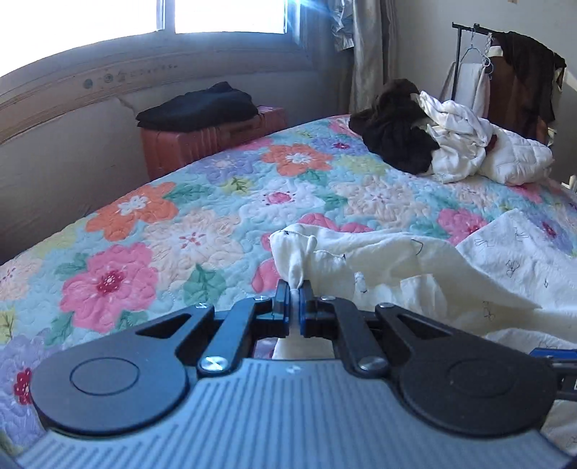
What's the depth of the spot at (x=408, y=71) in this frame? Roughly is fine.

Around 131 centimeters

Estimate the distance between the camera and the clothes rack at pixel (x=456, y=60). Roughly is fine.

Around 94 centimeters

Quick check: how far is the spot at (x=250, y=83) from the clothes rack at pixel (x=456, y=60)? Roughly is fine.

Around 98 centimeters

What's the depth of the orange suitcase at pixel (x=212, y=140) in this frame? Roughly is fine.

Around 64 centimeters

